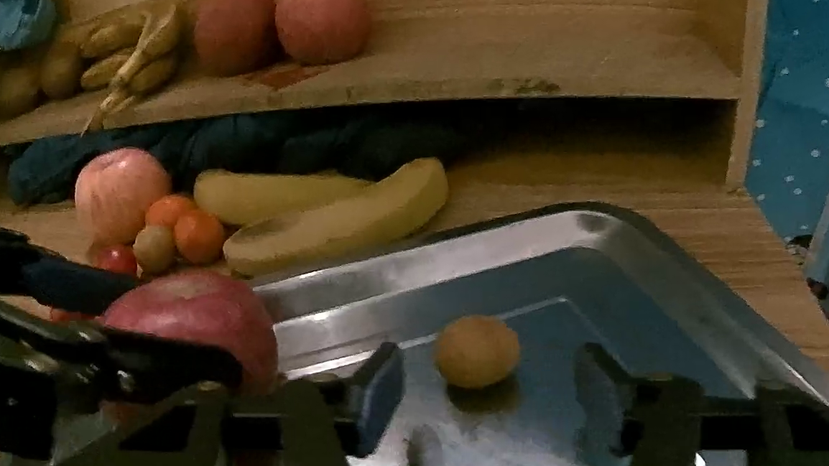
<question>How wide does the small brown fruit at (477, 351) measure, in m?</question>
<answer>0.029 m</answer>
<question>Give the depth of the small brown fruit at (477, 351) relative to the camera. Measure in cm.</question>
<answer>17.2 cm</answer>
